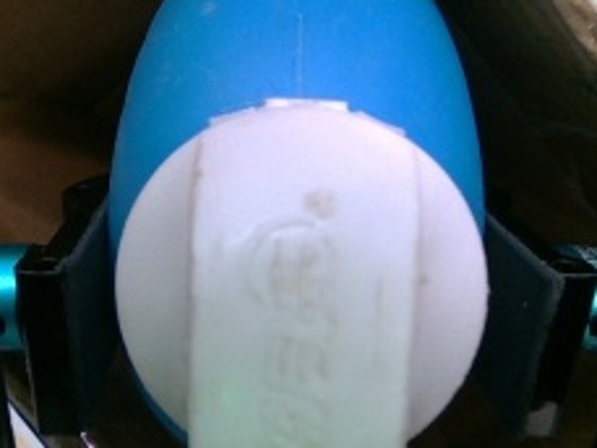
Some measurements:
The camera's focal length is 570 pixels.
Tell me the distance between the camera and the spot at pixel (1,9). I need it in millimetres. Just the number. 107
For this image, determine the depth of the spot at pixel (63,384). I need it in millimetres. Just the number. 75
At what distance from the camera does the spot at pixel (29,326) appear in millimetres? Just the number. 72
Report the depth value at the spot at pixel (27,280). I need it in millimetres. Just the number. 70
Does the spot at pixel (58,423) lie beyond 100 mm of the camera? (Y/N) N
What is the distance between the spot at pixel (569,24) and the spot at pixel (58,423), measured point to point in millimetres? Just the number. 86
For this image, determine the depth of the spot at pixel (569,24). I need it in millimetres. Just the number. 75
What's the distance to the spot at pixel (69,355) from the camera position in millimetres? Just the number. 74
